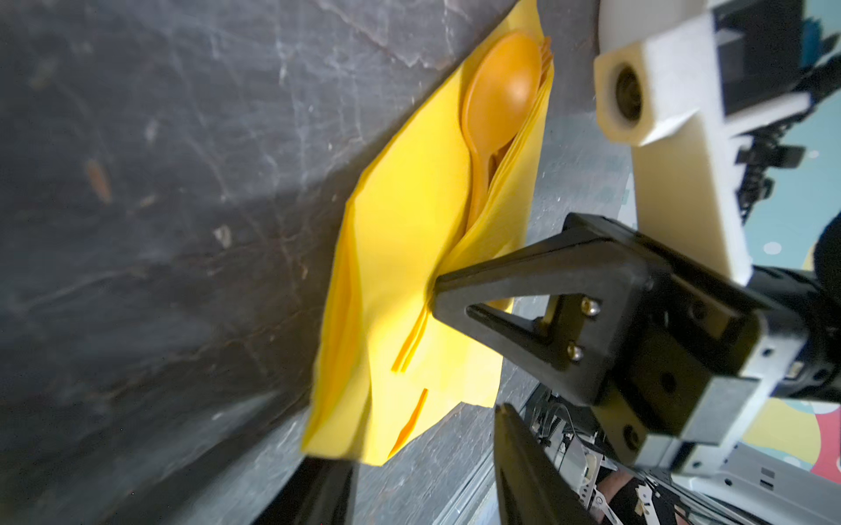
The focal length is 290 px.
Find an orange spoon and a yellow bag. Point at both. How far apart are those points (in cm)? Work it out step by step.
Orange spoon: pixel (500, 95), depth ≈ 12.4 cm
Yellow bag: pixel (398, 367), depth ≈ 12.9 cm
Difference across the image ≈ 11.7 cm
Depth difference = 12.9 - 12.4 = 0.5 cm
Distance = √(difference across the image² + depth difference²) = √(11.7² + 0.5²) = 11.7 cm
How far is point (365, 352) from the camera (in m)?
0.107
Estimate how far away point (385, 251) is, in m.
0.109
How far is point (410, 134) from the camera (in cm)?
10.4
